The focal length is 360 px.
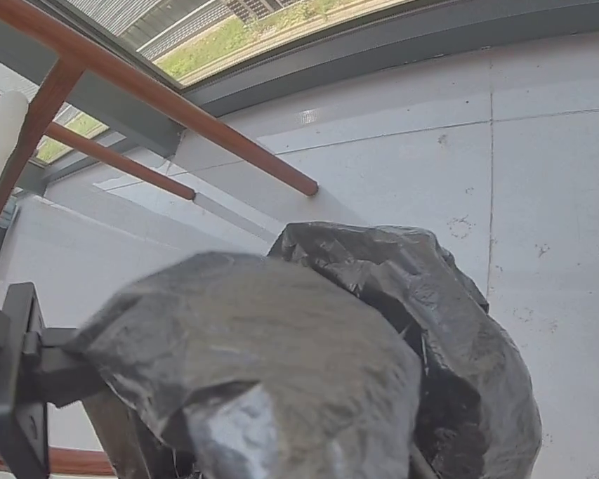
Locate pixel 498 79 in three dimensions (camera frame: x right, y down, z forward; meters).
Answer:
(0.280, -0.229, 0.442)

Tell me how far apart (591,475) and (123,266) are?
1.017m

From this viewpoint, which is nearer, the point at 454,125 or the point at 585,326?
the point at 585,326

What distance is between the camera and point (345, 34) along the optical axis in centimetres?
60.1

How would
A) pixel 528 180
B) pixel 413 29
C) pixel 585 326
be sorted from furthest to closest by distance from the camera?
pixel 413 29 > pixel 528 180 > pixel 585 326

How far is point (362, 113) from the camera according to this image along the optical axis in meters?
0.580

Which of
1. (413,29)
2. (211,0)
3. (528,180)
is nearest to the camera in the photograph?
(528,180)

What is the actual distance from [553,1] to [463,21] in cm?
13.7

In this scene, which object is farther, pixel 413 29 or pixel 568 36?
pixel 413 29

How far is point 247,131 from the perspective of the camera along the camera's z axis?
30.33 inches

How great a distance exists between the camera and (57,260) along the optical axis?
1.318 meters

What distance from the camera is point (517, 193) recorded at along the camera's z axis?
38.5 cm

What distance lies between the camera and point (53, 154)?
1670mm

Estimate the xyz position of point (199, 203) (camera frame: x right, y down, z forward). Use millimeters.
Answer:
(-221, -77, 793)

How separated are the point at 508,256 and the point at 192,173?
713 millimetres

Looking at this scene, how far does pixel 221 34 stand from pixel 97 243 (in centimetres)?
74.7

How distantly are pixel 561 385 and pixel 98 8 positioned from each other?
106.9cm

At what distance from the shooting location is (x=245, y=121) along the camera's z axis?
0.785 m

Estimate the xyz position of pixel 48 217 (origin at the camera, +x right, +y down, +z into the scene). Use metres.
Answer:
(-1.228, -0.093, 1.621)

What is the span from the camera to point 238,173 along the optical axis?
741mm

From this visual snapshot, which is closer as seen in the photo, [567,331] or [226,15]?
[567,331]

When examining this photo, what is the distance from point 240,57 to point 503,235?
68.2cm

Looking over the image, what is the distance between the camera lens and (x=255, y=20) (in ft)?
2.221
